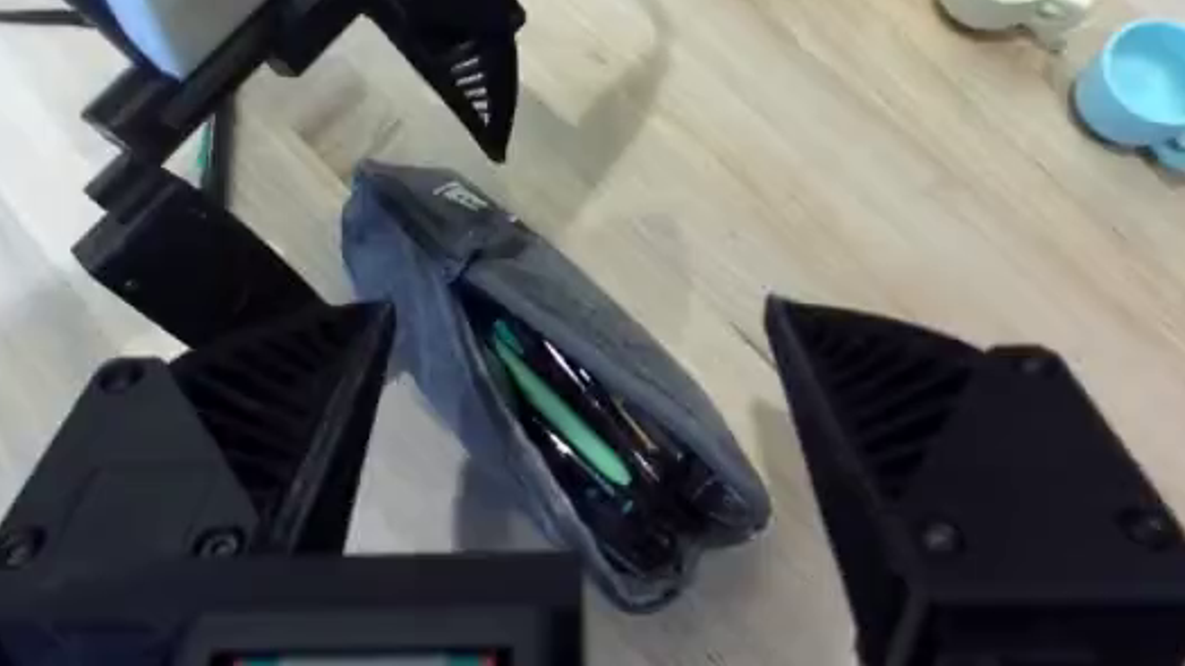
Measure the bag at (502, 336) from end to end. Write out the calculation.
Physical span ≈ 21.8 cm
Edge pixels: (354, 183), (705, 546)
Apparent span = sqrt((705 - 354)^2 + (546 - 183)^2) = 505 px
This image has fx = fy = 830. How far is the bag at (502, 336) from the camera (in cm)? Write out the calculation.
Distance from the camera = focal length * physical span / apparent span = 830 * 21.8 / 505 = 35.8 cm
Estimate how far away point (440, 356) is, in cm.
35.1
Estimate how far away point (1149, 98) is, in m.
0.404
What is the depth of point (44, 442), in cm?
40.5
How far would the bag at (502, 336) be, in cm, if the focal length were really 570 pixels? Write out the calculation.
Distance from the camera = focal length * physical span / apparent span = 570 * 21.8 / 505 = 24.6 cm
